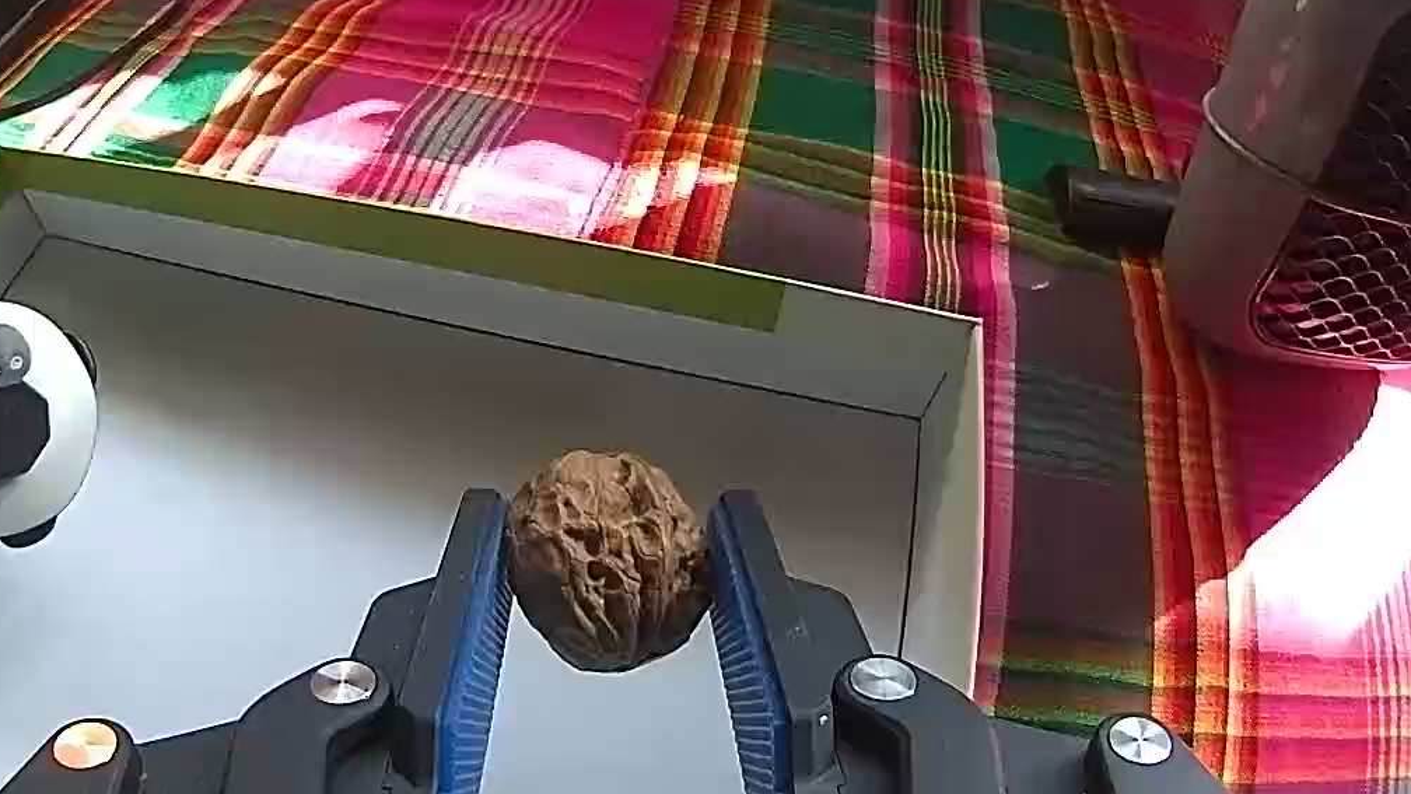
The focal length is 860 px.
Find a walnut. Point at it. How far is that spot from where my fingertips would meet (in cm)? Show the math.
Where the fingertips would meet: pixel (607, 538), depth ≈ 12.9 cm
Walnut: pixel (609, 552), depth ≈ 10.4 cm
Forward = object depth - fingertip depth = 10.4 - 12.9 = -2.5 cm
Right of the fingertips ≈ 0.0 cm
Down from the fingertips ≈ -0.5 cm
Straight-line distance = √(forward² + right² + down²) = √((-2.5)² + 0.0² + (-0.5)²) = 2.5 cm
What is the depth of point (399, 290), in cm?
18.4
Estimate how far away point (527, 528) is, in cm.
11.0
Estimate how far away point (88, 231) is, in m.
0.20
